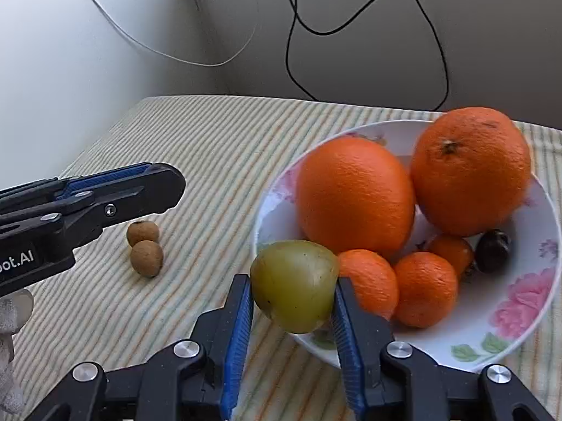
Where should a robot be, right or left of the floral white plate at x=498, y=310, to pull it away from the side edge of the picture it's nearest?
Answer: Left
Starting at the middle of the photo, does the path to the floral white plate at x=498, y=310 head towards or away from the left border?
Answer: Away from
